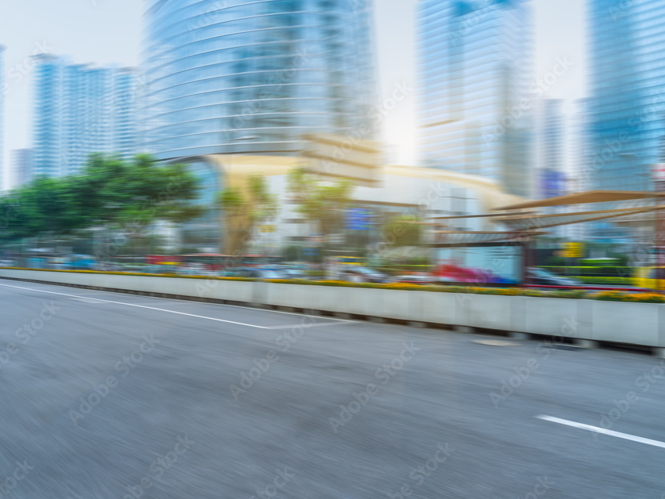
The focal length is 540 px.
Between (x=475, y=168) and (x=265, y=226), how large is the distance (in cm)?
4572

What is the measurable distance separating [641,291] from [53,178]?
172ft

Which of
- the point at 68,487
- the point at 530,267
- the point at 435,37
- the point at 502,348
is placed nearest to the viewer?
the point at 68,487

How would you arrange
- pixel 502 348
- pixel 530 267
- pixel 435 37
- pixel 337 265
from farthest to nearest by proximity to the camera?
pixel 435 37 → pixel 337 265 → pixel 530 267 → pixel 502 348

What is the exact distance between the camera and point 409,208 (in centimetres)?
4837

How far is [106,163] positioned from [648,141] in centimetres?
5397

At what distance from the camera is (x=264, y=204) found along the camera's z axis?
4178 cm

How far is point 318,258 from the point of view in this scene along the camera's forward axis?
71.5 feet

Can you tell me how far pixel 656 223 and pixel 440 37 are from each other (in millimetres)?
37693

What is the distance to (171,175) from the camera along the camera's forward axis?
42716 mm

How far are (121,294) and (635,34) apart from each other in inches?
1926

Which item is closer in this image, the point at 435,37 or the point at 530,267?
the point at 530,267

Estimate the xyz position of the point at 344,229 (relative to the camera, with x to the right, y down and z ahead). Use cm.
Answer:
(50, -89, 2346)

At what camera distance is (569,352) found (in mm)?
9731

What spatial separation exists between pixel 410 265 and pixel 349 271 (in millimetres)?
2472

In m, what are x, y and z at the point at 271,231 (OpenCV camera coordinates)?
(-3.81, -1.12, 33.16)

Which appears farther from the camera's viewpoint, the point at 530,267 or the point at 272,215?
the point at 272,215

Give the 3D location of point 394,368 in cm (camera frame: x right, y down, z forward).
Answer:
(88, 169, 765)

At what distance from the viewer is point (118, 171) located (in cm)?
4172

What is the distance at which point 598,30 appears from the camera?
51.8 m

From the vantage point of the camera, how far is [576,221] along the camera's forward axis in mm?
15741

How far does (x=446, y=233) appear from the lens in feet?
67.8

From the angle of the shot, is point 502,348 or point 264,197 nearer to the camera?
point 502,348
